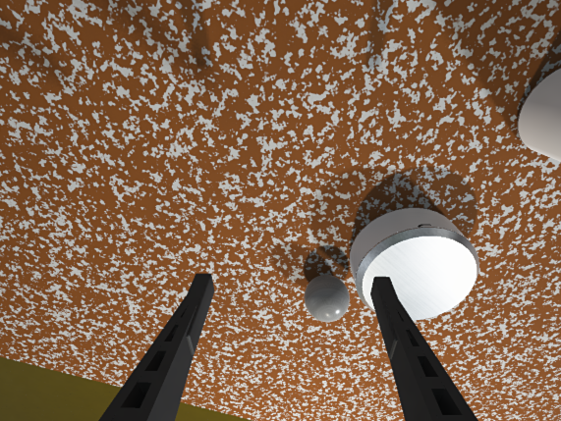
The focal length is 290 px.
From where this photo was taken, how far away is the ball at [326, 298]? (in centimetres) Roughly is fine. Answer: roughly 21cm
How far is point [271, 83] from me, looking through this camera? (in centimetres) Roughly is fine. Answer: roughly 17cm
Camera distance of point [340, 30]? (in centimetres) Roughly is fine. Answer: roughly 16cm
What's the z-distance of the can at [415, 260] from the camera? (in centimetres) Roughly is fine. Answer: roughly 19cm
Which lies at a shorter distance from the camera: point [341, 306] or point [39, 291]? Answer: point [341, 306]
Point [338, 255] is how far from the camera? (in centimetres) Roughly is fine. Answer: roughly 23cm
